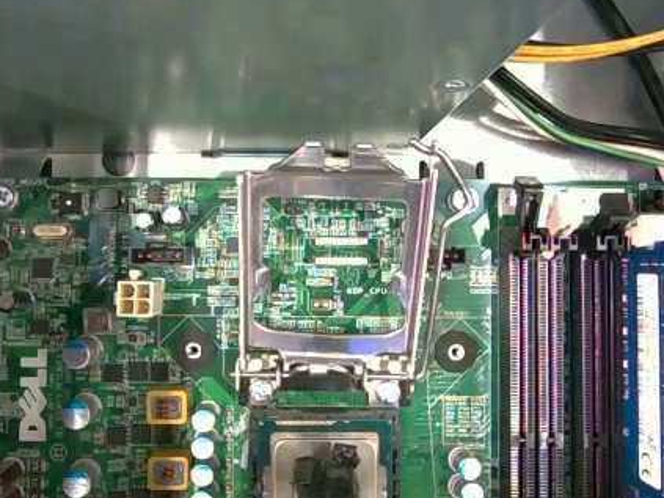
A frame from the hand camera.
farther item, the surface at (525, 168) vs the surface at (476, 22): The surface at (525, 168).
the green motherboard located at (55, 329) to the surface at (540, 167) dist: 15.1 centimetres.
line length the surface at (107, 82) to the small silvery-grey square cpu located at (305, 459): 11.3 centimetres.
